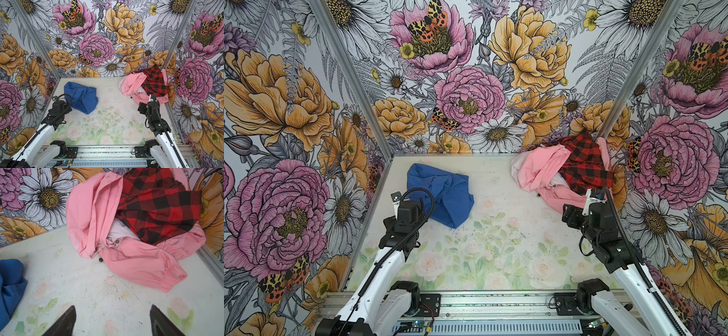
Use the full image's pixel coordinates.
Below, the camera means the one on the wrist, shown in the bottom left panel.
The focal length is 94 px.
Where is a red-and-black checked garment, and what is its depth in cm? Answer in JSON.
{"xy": [159, 205], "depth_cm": 26.9}
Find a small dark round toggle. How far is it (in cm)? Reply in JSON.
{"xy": [100, 259], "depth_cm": 35.6}
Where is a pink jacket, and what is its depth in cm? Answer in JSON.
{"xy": [133, 266], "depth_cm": 26.1}
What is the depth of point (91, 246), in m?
0.334
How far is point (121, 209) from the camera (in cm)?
30.7
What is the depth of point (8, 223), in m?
0.524
